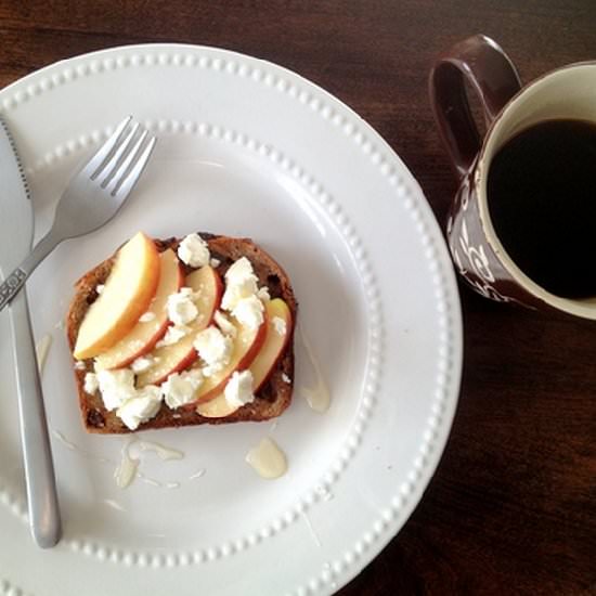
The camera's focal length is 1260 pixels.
how big is the apple slice near (120,298) lengthwise
(A) 2.2 centimetres
(B) 3.7 centimetres
(C) 6.1 centimetres
(D) 1.3 centimetres
C
Please work out how wide the slice of toast near (183,415) is.
(A) 10.7 centimetres
(B) 7.3 centimetres
A
Is the apple slice near (120,298) more than 1 centimetre in width?
(A) Yes
(B) No
A
Width of the fork tines greater than 5 centimetres?
(A) Yes
(B) No
B
